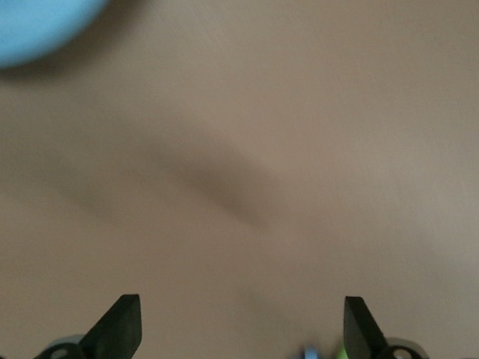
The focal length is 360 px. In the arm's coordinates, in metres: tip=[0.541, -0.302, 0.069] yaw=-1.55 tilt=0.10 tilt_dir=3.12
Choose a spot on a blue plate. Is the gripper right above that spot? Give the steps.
Blue plate: at (30, 5)
Going straight down, the gripper lands at: (249, 253)
Gap right in the image ~ -0.118 m
Gap up in the image ~ 0.156 m
Image right, in the arm's axes = (cos(yaw), sin(yaw)) = (cos(-1.55), sin(-1.55)) = (0.021, -1.000)
Image up, in the arm's axes = (-sin(yaw), cos(yaw)) = (1.000, 0.021)
Move = gap right * image right + gap up * image up = -0.118 * (0.021, -1.000) + 0.156 * (1.000, 0.021) = (0.154, 0.121) m
Target = tip + move = (0.541, -0.302) + (0.154, 0.121) = (0.695, -0.181) m
Distance to move = sqrt(0.154**2 + 0.121**2) = 0.196 m
Lined up (within 0.02 m)? 0.196 >= 0.02, so no
